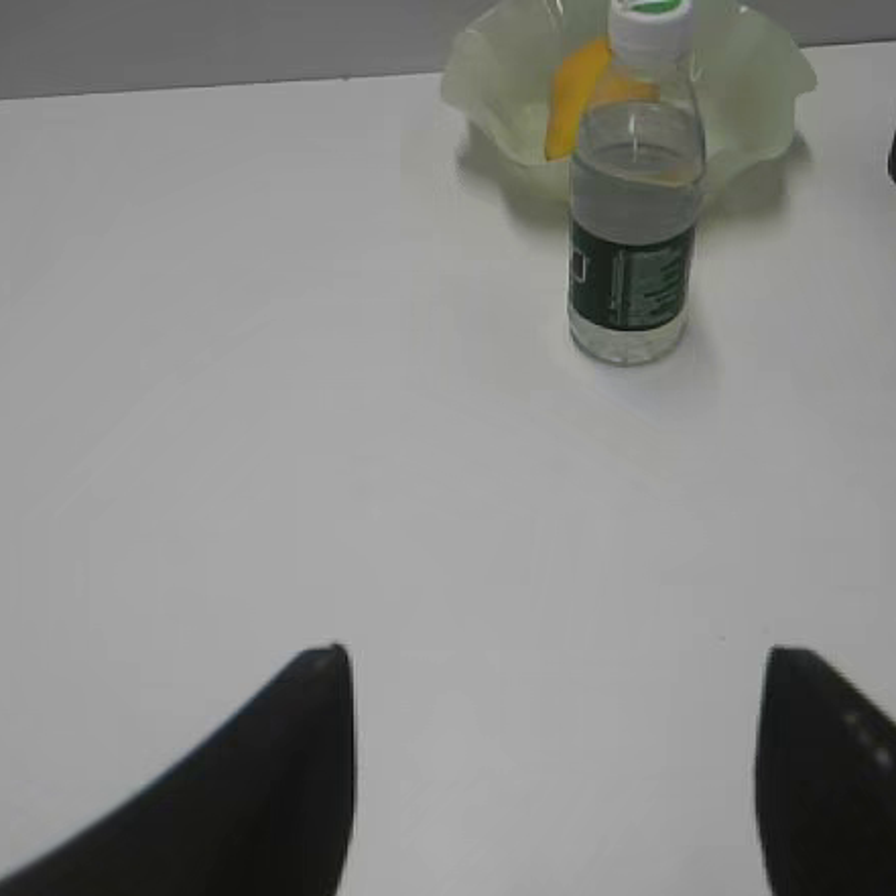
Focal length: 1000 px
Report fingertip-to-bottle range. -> approx. 34 cm
